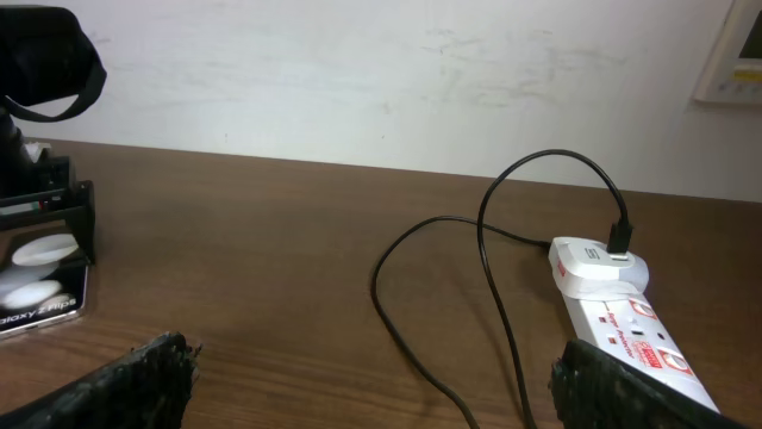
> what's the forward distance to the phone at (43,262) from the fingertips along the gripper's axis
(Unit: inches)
9.9
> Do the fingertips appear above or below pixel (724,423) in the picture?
above
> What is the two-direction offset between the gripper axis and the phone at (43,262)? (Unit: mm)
334 left / 131 down
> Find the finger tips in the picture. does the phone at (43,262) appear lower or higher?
higher
